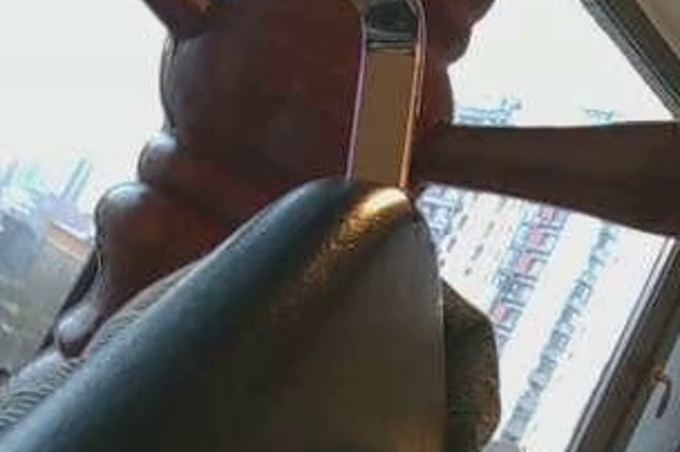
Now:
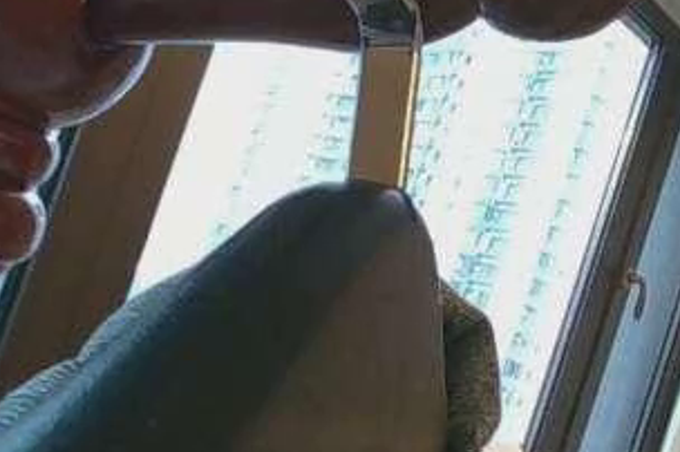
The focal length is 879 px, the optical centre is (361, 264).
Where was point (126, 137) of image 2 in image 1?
hidden
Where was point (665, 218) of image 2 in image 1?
out of view
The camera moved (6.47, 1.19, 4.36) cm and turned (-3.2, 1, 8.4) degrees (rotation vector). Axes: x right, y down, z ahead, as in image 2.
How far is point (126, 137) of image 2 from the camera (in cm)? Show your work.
In image 1: hidden, so can't triangulate
Depth: about 138.4 cm
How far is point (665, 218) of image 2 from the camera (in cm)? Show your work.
In image 1: out of view, so can't triangulate
Depth: about 229.5 cm
